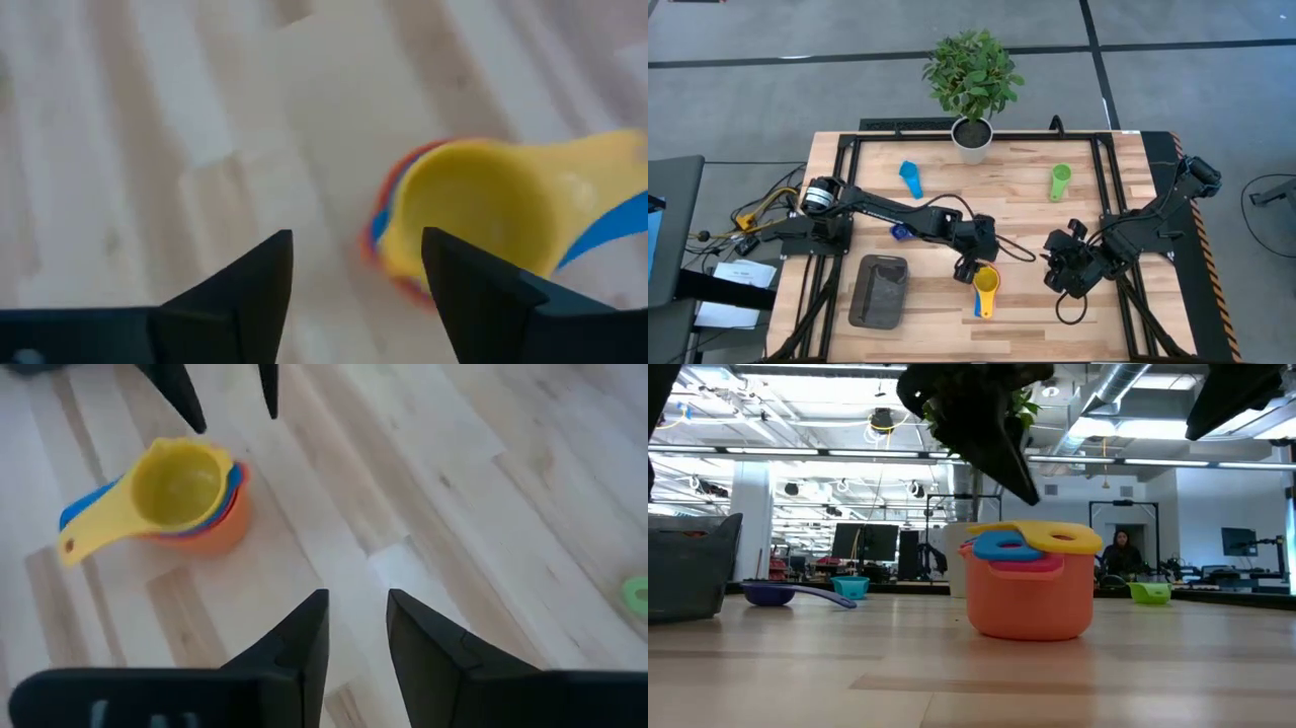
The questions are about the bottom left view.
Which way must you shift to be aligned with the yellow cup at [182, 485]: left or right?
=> Hmm, left.
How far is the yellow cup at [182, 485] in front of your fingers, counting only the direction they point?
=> Roughly 17.1cm ahead of the tips.
